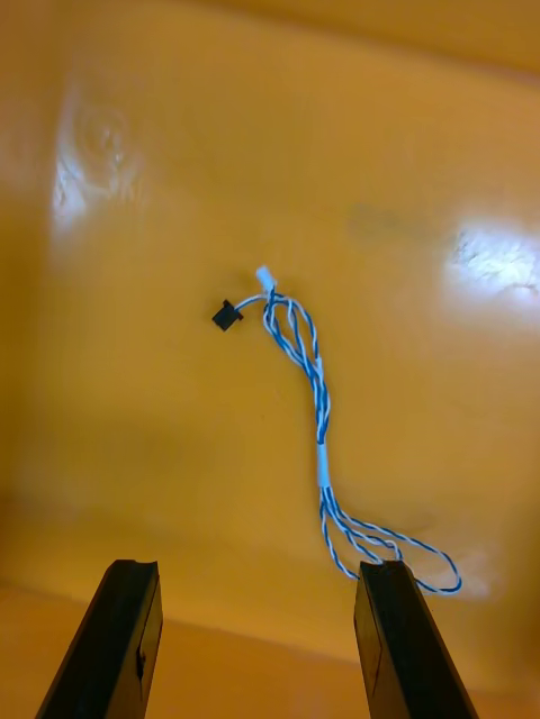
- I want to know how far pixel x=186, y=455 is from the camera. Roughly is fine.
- Approx. 198 mm.
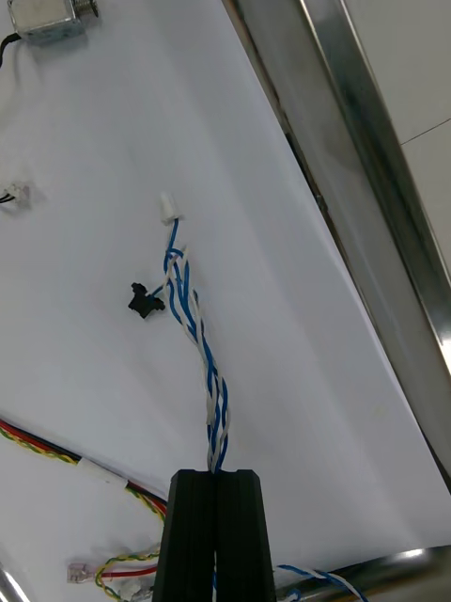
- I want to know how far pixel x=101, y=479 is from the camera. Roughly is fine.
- Approx. 170 mm.
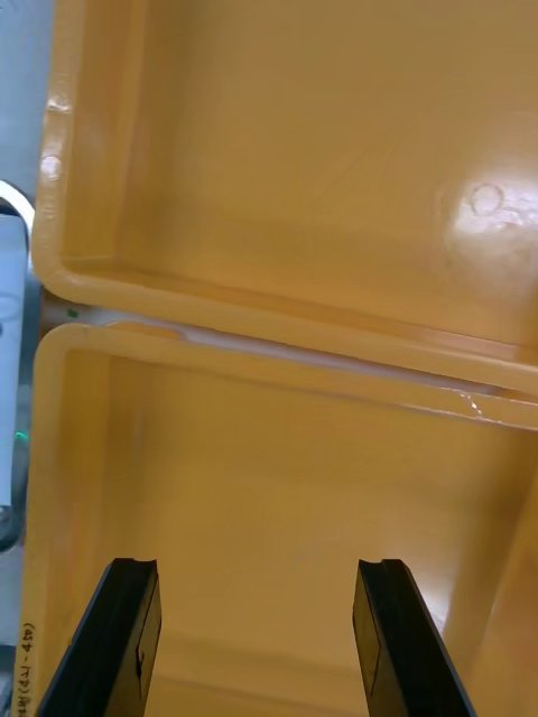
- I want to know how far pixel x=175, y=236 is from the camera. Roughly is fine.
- Approx. 288 mm.
